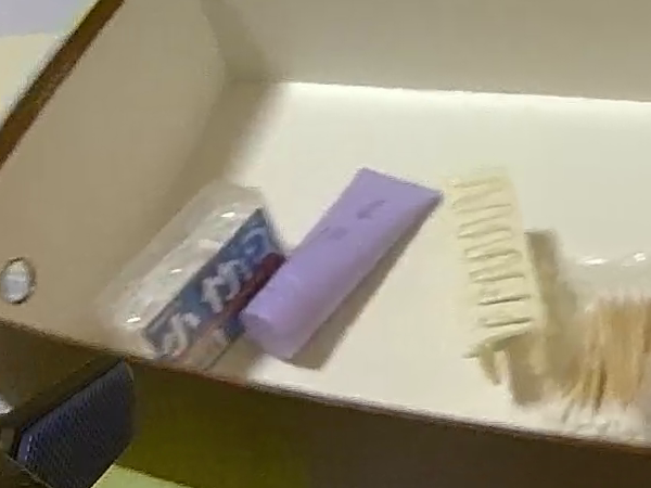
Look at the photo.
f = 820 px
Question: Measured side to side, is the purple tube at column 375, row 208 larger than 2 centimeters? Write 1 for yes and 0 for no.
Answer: 1

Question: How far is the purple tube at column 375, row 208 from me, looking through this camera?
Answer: 0.378 meters.

